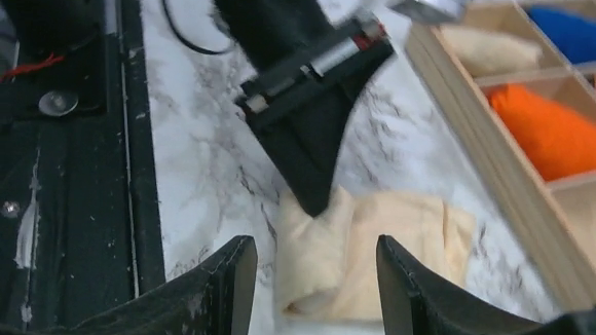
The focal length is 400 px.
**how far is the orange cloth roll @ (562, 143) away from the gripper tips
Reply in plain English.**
266 millimeters, roughly.

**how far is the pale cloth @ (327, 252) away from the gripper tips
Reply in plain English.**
101 millimeters, roughly.

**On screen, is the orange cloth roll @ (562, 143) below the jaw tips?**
No.

